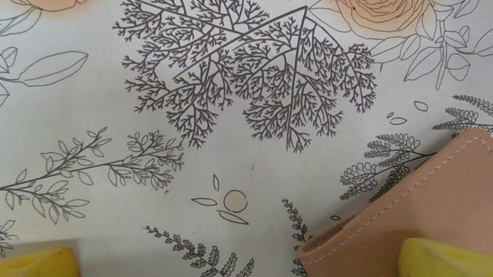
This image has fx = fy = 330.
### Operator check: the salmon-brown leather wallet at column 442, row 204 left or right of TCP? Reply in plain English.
Right!

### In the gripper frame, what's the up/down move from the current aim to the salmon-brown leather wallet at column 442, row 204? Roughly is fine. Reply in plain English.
Should be 1cm up.

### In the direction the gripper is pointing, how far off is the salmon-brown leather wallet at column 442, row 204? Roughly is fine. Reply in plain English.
Around 1cm forward.

